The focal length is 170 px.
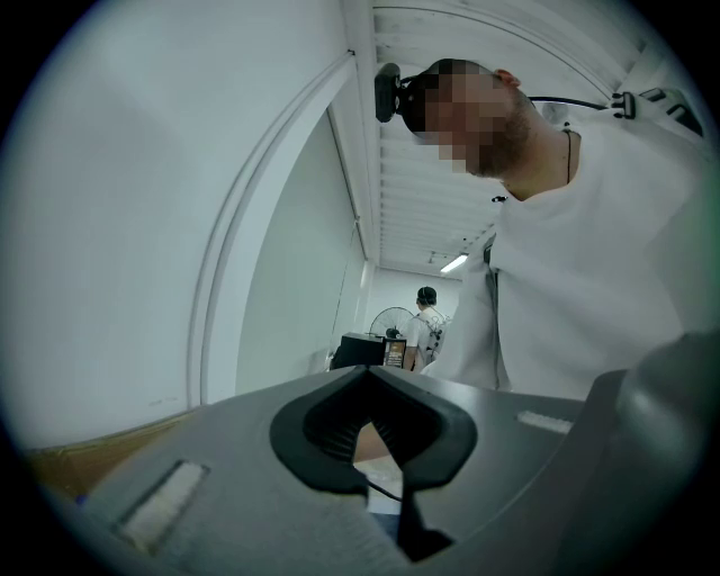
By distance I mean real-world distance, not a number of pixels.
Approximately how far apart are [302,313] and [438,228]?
8.852ft

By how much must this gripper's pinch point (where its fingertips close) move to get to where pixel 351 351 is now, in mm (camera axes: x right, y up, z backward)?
(-95, -544, -1351)

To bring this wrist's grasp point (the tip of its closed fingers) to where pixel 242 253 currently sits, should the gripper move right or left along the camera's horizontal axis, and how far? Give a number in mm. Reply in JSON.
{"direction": "left", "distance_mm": 281}

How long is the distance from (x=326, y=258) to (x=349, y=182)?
913 millimetres

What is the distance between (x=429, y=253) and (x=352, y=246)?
2182 mm

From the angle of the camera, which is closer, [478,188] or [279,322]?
[279,322]

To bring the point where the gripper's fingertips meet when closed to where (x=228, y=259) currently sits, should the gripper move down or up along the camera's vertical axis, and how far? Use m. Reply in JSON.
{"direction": "up", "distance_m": 0.109}

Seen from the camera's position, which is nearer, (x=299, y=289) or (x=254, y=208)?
(x=254, y=208)

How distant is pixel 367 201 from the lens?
7.011 ft

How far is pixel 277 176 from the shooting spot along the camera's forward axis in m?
0.389

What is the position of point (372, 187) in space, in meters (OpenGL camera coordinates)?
(0.144, 1.214, -1.929)

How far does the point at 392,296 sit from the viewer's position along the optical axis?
4.457 meters

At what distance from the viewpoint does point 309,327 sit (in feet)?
4.497

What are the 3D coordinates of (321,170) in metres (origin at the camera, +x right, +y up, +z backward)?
(-0.297, 0.852, -1.102)

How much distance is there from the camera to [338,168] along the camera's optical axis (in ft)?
4.620

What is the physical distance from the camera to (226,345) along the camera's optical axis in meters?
0.320

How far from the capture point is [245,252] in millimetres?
350

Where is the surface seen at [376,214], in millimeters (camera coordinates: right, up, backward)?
(235, 1114, -2540)

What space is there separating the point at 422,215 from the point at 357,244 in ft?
3.898

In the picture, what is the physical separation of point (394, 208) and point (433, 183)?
2.599 ft

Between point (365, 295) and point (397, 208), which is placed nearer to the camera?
point (397, 208)

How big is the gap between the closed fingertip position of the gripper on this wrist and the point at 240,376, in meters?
0.822

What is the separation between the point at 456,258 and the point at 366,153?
321.7cm

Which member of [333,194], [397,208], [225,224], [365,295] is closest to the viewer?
[225,224]

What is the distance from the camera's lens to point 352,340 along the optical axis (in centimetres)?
147.0

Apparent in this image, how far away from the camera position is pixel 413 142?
1.373m

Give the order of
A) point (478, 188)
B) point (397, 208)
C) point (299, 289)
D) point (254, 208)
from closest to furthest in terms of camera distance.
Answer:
point (254, 208) → point (299, 289) → point (478, 188) → point (397, 208)
